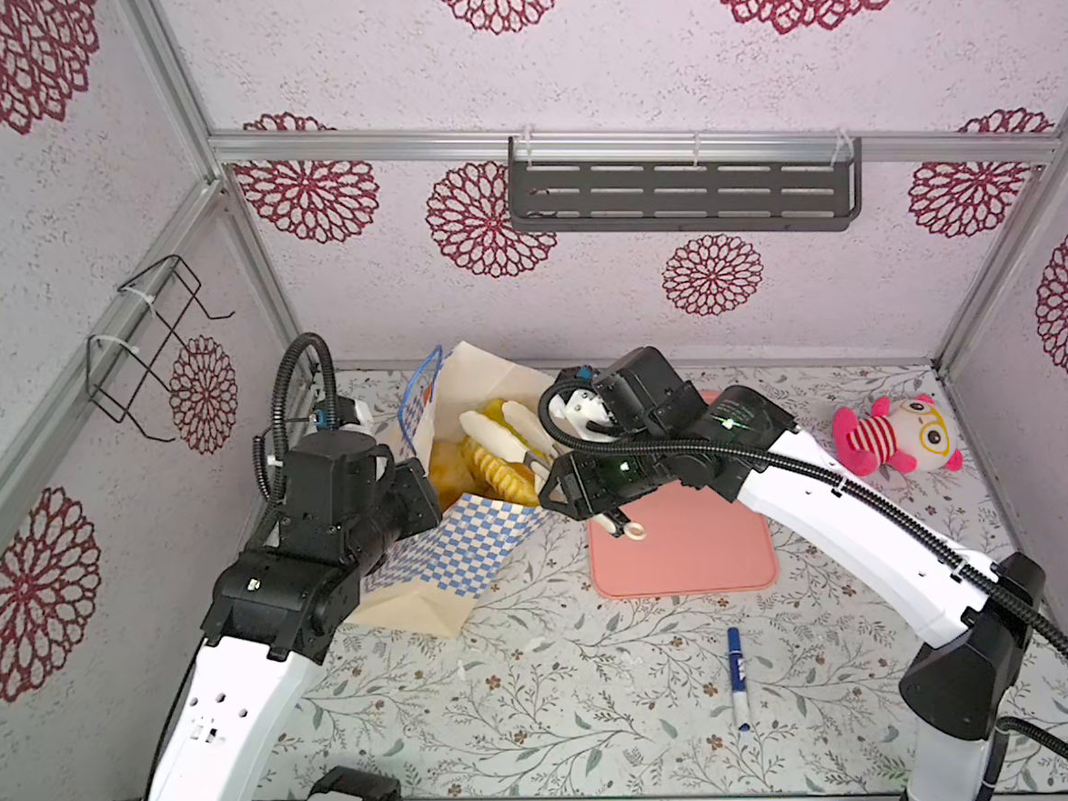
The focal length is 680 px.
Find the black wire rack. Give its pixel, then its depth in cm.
(164, 298), 82.9 cm
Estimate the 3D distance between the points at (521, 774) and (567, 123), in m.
0.847
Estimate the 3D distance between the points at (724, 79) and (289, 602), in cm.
82.2
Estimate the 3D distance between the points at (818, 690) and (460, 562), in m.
0.487
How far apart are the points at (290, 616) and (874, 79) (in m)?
0.940
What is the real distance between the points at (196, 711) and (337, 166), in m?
0.802
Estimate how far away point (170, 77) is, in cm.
85.7
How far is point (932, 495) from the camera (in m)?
1.063
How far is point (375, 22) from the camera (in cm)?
83.6
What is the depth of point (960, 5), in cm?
83.4
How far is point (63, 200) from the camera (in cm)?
71.6
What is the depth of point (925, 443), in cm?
104.2
